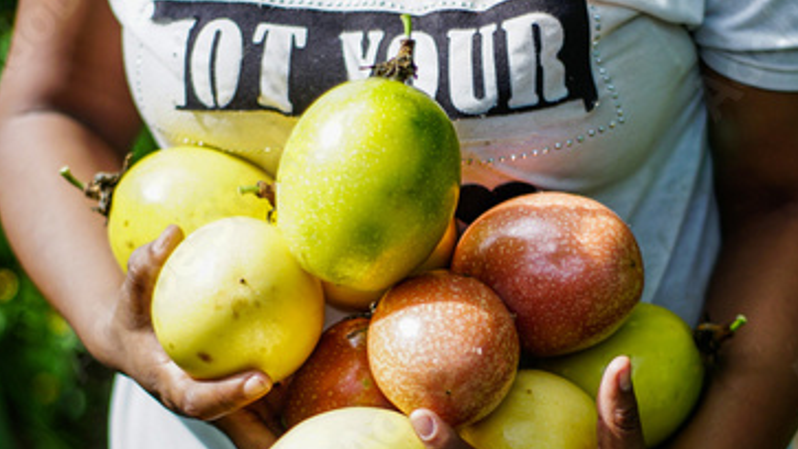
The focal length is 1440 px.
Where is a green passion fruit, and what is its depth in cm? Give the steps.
Position in the image: (368, 183)
Edges: (337, 285), (399, 80)
Apparent size = sqrt((399 - 337)^2 + (285 - 80)^2) = 214 px
Physical size: about 8.8 cm
Depth = focal length * physical size / apparent size = 1440 * 8.8 / 214 = 59.2 cm
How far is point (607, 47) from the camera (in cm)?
67.2
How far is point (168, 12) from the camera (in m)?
0.68
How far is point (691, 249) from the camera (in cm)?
76.3
